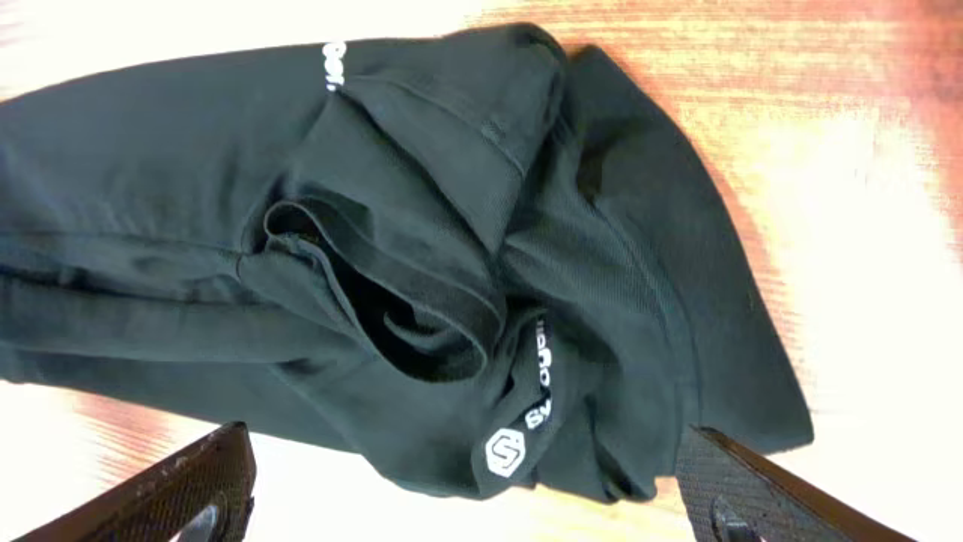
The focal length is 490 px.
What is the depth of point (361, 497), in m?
0.30
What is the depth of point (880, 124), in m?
0.19
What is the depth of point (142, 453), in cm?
35.7
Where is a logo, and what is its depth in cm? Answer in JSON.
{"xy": [506, 450], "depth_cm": 19.0}
